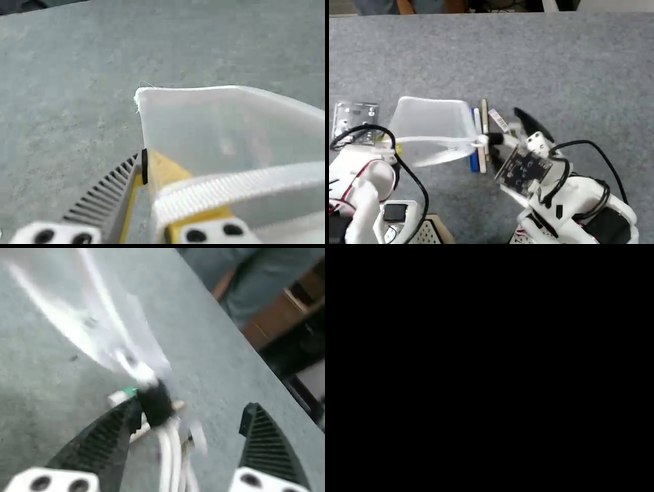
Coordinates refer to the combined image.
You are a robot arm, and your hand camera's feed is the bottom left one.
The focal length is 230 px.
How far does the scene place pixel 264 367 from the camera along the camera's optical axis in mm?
504

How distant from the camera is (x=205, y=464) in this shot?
13.65 inches

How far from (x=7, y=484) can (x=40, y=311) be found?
23.4cm

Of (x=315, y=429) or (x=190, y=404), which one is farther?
(x=315, y=429)

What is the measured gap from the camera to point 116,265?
18.17 inches

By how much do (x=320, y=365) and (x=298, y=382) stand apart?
18.3 centimetres

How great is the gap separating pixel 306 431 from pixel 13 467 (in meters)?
0.494

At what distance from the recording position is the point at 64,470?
0.252ft

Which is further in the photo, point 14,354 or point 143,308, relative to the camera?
point 143,308

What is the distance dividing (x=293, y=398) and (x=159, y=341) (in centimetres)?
31.1

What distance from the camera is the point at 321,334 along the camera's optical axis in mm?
1344

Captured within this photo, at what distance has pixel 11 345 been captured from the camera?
1.011ft

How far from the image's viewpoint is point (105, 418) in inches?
4.19

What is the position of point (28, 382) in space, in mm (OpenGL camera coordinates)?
(-171, -16, -297)

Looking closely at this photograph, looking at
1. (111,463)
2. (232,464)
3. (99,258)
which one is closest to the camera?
(111,463)

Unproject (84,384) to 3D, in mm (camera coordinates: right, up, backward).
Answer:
(-109, -20, -325)

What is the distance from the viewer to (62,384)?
0.313 m
